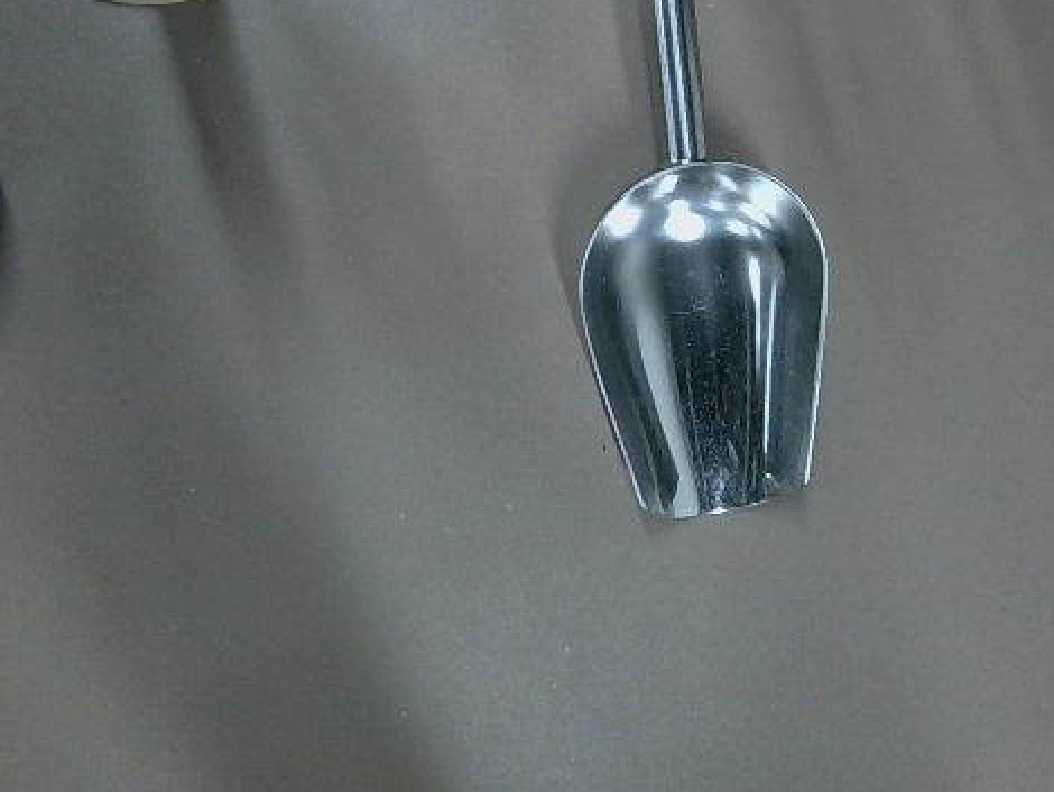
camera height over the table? About 426 millimetres.
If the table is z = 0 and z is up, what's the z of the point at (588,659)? About 0 millimetres.
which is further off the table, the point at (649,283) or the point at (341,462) The point at (649,283).
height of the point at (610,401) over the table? About 20 millimetres.
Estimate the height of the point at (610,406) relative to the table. About 19 millimetres.
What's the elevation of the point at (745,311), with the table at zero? About 29 millimetres.
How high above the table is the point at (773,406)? About 24 millimetres.
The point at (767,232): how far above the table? About 39 millimetres.
